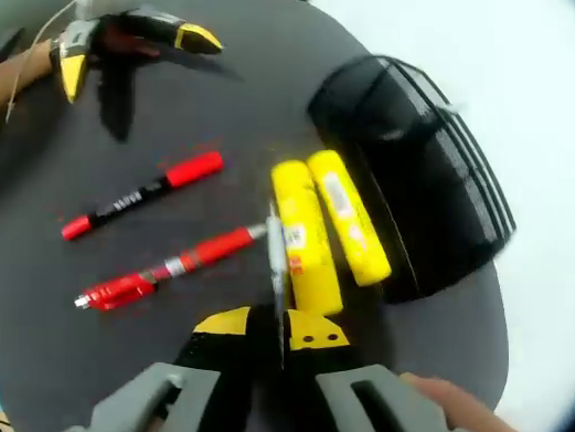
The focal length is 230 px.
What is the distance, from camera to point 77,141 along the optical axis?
0.444 ft

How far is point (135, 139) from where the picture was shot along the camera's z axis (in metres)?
0.158

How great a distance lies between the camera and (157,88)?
186 mm

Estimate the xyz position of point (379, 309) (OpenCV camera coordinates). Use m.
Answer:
(0.079, 0.080, 0.177)

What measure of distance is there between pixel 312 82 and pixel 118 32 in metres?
0.264

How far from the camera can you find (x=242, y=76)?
0.233m

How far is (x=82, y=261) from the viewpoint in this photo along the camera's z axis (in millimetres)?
111

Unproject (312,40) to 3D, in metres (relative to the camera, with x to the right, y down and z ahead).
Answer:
(0.055, -0.332, 0.352)

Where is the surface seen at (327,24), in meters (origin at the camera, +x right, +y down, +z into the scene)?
(0.112, -0.482, 0.441)

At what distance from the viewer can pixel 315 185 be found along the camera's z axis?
191 mm

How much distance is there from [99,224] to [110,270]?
3.4 centimetres

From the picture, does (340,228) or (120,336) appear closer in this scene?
(120,336)

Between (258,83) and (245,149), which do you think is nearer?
(245,149)

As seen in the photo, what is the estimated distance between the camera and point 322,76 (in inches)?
11.58

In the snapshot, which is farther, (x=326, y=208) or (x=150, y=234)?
(x=326, y=208)

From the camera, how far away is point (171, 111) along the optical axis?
0.182 metres

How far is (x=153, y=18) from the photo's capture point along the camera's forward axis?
152 mm

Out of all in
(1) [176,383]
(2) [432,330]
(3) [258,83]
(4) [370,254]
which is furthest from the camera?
(3) [258,83]

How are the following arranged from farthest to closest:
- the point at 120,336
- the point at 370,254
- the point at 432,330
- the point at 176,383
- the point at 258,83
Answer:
1. the point at 258,83
2. the point at 432,330
3. the point at 370,254
4. the point at 120,336
5. the point at 176,383

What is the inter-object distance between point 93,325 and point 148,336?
0.134 ft

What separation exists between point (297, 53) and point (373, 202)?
0.278 metres

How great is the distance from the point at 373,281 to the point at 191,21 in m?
0.445
